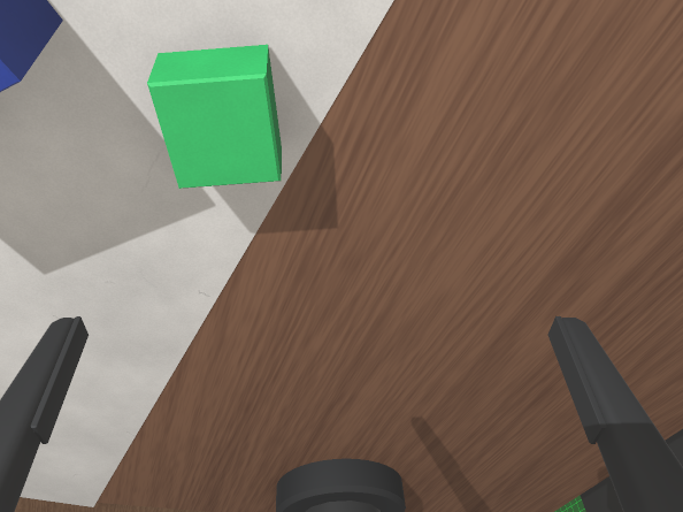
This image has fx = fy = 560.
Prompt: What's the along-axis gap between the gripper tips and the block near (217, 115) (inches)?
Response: Approx. 3.0 in

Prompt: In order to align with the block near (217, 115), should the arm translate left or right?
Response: Left

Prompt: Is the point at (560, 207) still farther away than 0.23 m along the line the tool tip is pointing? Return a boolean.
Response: False

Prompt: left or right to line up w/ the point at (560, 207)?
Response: Right

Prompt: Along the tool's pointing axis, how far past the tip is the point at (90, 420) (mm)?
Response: Approx. 99 mm

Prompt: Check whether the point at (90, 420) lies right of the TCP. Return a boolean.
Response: False

